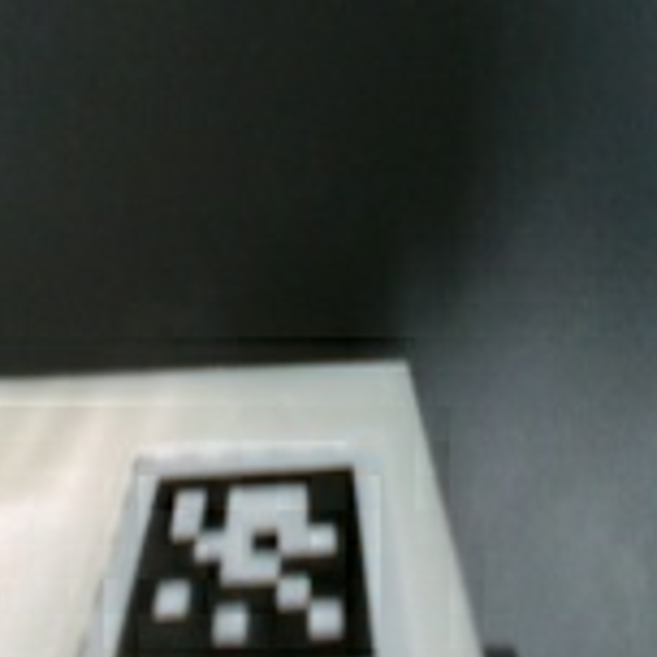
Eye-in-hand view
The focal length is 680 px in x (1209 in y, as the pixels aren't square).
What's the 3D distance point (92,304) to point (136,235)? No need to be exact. ~9mm
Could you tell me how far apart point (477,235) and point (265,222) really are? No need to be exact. ~30mm
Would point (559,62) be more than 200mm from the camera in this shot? no
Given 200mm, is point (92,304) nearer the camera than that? yes
